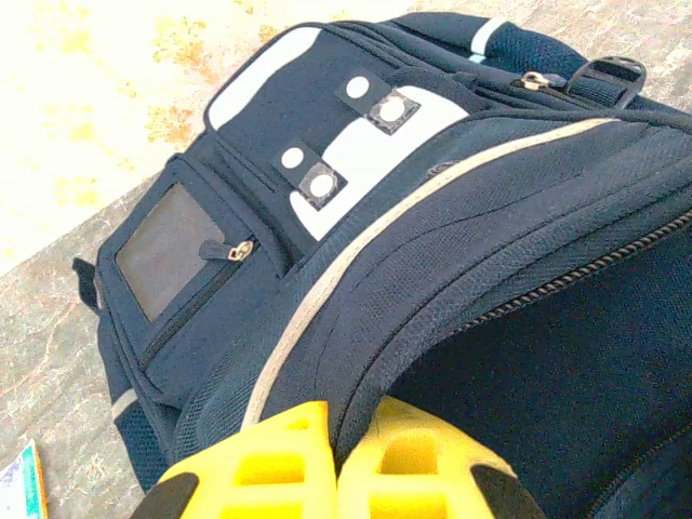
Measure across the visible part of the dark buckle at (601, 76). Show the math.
Physical span: about 3.2 cm
Edges: (578, 70), (641, 88)
Span in the image = sqrt((641 - 578)^2 + (88 - 70)^2) = 66 px
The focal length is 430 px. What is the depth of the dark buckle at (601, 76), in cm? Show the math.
Depth = focal length * physical span / span in the image = 430 * 3.2 / 66 = 20.8 cm
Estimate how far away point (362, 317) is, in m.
0.087
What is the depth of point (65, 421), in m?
0.398
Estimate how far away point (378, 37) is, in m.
0.293
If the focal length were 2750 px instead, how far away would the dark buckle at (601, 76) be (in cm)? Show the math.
Depth = focal length * physical span / span in the image = 2750 * 3.2 / 66 = 133.3 cm
